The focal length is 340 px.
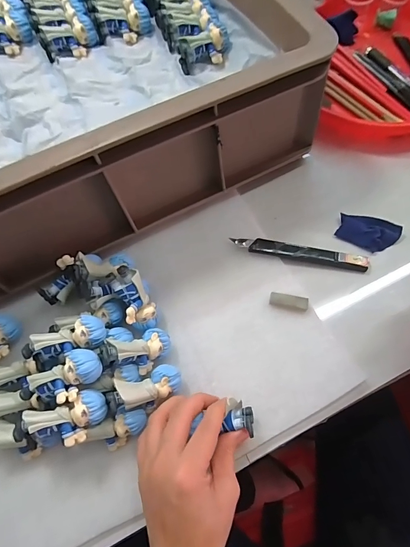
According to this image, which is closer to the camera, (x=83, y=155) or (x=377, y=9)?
(x=83, y=155)

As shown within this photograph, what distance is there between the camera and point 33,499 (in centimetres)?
28.1

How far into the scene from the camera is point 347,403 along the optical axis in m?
0.28

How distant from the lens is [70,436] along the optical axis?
258 millimetres

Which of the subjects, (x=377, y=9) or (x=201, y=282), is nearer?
(x=201, y=282)

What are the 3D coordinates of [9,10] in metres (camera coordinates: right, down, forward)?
(-0.217, -0.294, 0.434)

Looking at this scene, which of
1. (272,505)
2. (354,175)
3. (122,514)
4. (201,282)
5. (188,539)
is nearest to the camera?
(188,539)

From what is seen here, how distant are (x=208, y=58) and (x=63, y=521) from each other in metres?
0.47

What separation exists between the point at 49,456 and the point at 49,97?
0.36 m

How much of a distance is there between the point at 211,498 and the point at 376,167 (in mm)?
380

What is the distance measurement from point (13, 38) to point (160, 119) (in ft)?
0.89

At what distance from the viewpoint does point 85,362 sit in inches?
10.48

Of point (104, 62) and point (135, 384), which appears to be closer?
point (135, 384)

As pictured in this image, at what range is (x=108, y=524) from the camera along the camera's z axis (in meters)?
0.27

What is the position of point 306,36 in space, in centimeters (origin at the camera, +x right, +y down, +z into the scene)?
(9.0, -20.3, 30.7)

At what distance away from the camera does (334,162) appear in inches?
15.68

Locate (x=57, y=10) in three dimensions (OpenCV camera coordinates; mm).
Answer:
(-162, -292, 426)

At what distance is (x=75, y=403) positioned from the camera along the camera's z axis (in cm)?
26.3

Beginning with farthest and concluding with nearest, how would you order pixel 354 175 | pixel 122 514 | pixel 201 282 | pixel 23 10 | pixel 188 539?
pixel 23 10, pixel 354 175, pixel 201 282, pixel 122 514, pixel 188 539

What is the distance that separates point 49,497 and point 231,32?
1.638 feet

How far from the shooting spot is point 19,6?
17.21 inches

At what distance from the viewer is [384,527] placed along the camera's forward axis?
406 millimetres

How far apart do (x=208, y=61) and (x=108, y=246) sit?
0.23 m
